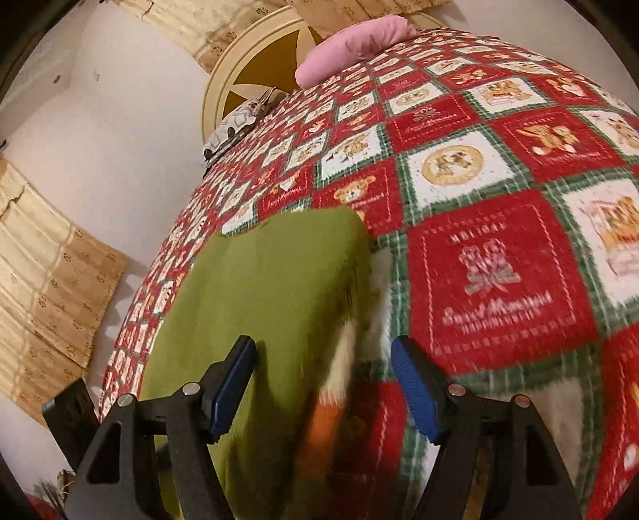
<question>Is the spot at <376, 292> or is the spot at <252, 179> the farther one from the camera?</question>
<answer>the spot at <252, 179></answer>
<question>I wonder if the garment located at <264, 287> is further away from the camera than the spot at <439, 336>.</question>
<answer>yes</answer>
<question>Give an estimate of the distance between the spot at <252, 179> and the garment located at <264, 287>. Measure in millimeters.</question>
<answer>~380 millimetres</answer>
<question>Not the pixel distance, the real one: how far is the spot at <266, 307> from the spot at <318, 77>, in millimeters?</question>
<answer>~1016 millimetres</answer>
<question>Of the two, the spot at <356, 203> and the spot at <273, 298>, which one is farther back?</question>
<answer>the spot at <356, 203></answer>
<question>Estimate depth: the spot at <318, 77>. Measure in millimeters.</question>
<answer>~751 millimetres</answer>
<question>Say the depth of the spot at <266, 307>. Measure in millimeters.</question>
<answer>~135 millimetres</answer>
